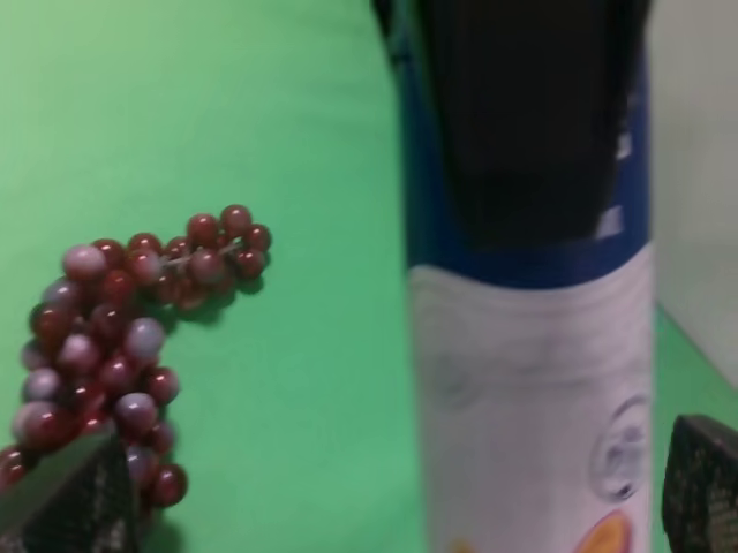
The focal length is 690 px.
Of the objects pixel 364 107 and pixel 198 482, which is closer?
pixel 198 482

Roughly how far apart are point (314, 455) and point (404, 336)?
9.9 cm

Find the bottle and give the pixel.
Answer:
[531,347]

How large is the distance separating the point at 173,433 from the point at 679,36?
371 mm

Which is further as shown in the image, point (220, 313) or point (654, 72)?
point (654, 72)

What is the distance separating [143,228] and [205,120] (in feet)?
0.347

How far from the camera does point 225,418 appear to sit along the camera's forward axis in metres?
0.352

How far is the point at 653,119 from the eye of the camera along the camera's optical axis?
18.07 inches

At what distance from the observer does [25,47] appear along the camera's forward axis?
0.460 m

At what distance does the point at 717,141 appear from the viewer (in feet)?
1.421

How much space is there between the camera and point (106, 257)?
13.13 inches

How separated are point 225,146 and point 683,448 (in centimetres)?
40.3

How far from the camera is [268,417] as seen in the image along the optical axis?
36.0cm

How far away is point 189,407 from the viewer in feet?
1.146

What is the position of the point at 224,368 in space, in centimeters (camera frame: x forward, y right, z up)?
(36.7, -7.5, -4.6)

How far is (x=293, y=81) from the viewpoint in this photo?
1.735ft

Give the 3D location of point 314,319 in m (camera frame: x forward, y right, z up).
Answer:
(0.405, -0.030, -0.022)

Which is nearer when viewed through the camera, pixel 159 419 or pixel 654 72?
pixel 159 419
